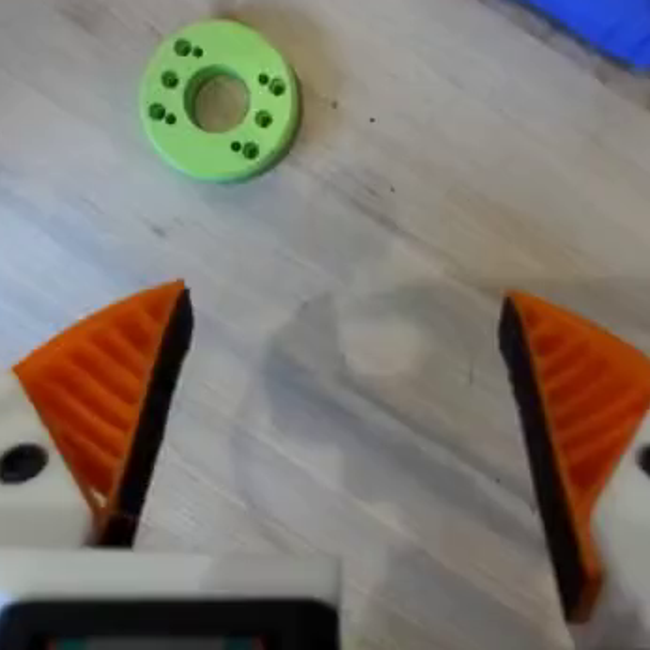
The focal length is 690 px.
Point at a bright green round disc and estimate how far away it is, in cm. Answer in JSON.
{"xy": [216, 47], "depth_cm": 38.4}
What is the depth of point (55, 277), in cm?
41.3
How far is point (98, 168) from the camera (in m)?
0.41
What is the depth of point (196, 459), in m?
0.41
